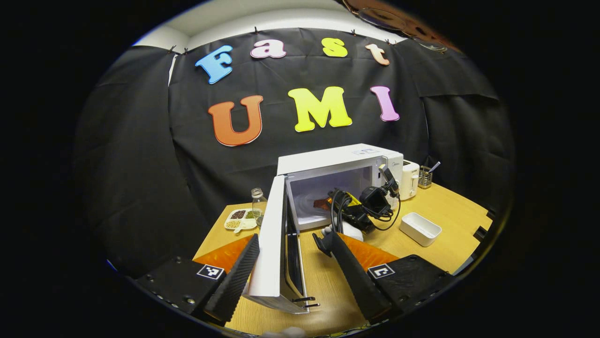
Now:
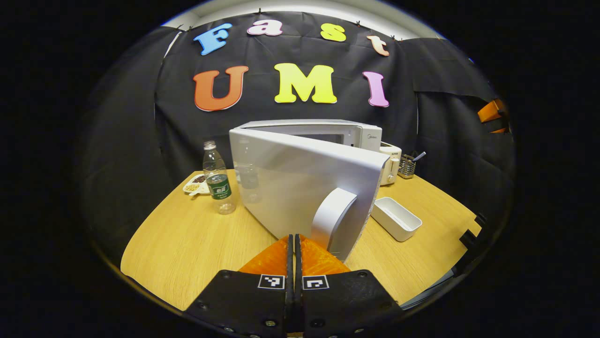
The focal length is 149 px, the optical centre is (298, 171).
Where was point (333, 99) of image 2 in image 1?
[349, 121]
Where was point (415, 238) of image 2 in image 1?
[437, 242]
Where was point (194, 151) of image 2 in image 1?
[222, 186]
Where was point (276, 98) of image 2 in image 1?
[296, 128]
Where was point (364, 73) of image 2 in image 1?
[372, 88]
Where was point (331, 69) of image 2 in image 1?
[341, 90]
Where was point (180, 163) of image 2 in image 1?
[212, 200]
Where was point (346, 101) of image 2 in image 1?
[360, 120]
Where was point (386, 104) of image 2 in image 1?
[397, 117]
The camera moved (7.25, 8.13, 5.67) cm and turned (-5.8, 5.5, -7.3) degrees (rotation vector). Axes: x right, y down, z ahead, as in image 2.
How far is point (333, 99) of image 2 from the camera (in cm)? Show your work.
Match in image 1: (349, 121)
Lens distortion: too large to triangulate
Estimated depth: about 78.9 cm
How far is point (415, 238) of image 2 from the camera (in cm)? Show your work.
Match in image 1: (437, 242)
Lens distortion: too large to triangulate
Estimated depth: about 25.7 cm
